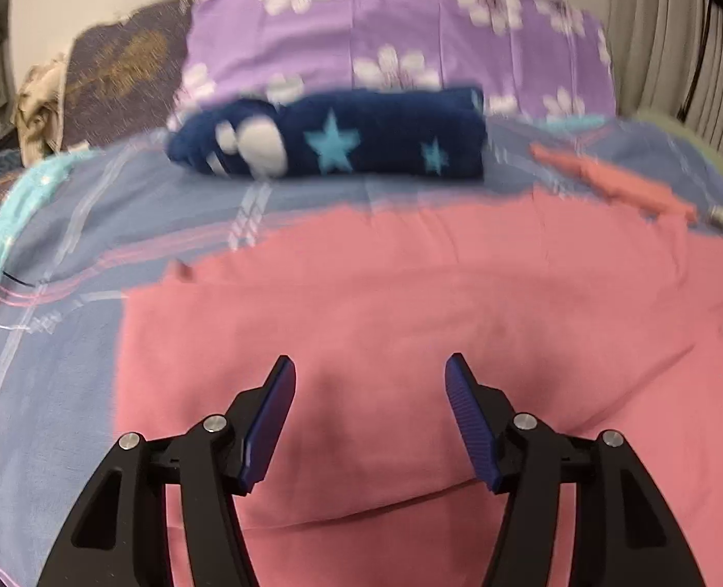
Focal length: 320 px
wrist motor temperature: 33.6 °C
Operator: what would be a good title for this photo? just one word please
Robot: laundry
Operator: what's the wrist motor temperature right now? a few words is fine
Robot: 33.6 °c
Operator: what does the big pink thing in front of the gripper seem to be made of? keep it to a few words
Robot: soft, thin fabric
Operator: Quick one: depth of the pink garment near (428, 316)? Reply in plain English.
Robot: Maybe 6.6 in.
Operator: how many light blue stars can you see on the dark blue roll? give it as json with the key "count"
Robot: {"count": 2}
